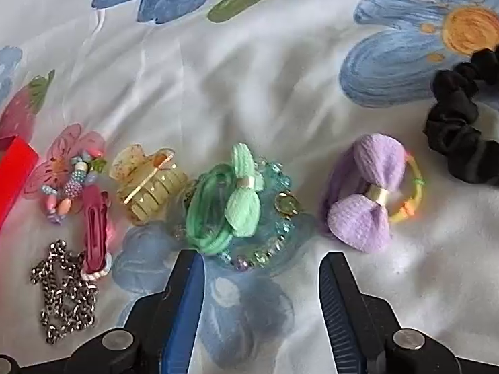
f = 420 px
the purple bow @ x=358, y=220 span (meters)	0.05
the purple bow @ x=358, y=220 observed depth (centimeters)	17
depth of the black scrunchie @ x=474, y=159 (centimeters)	16
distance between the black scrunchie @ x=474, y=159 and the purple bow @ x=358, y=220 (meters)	0.06
